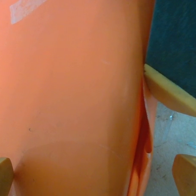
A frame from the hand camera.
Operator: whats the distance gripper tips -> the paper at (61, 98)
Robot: 4.2 centimetres.
